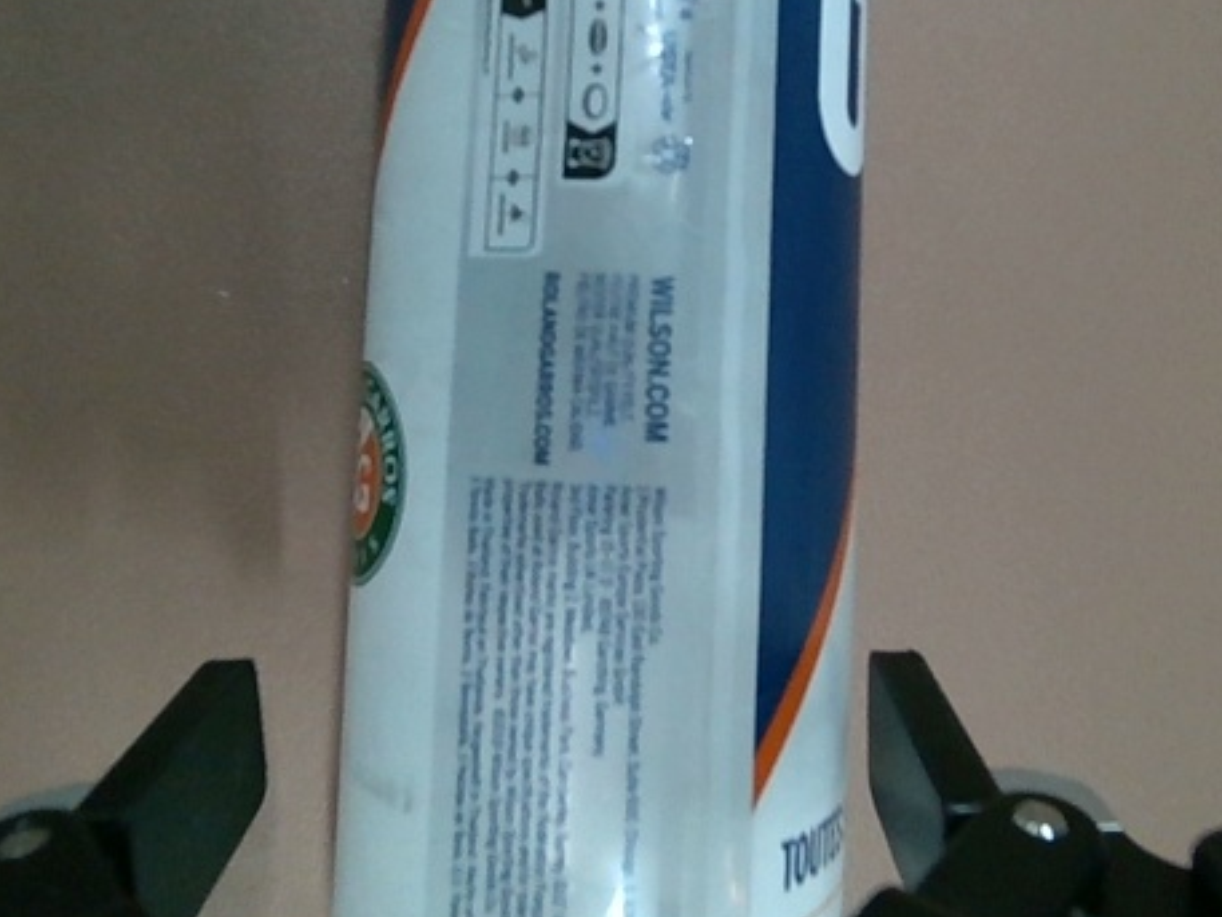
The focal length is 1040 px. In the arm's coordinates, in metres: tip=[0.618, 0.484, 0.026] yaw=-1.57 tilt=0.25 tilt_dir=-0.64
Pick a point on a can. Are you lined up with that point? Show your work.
Can: at (602, 600)
Spot straight below the gripper: (566, 688)
Error right in the image ~ 0.003 m
Error up in the image ~ 0.019 m
Image right, in the arm's axes = (cos(yaw), sin(yaw)) = (cos(-1.57), sin(-1.57)) = (0.001, -1.000)
Image up, in the arm's axes = (-sin(yaw), cos(yaw)) = (1.000, 0.001)
Move = error right * image right + error up * image up = 0.003 * (0.001, -1.000) + 0.019 * (1.000, 0.001) = (0.019, -0.003) m
New position = tip + move = (0.618, 0.484) + (0.019, -0.003) = (0.637, 0.481) m
Distance to move = sqrt(0.019**2 + (-0.003)**2) = 0.019 m
Lined up (within 0.02 m)? 0.019 < 0.02, so yes
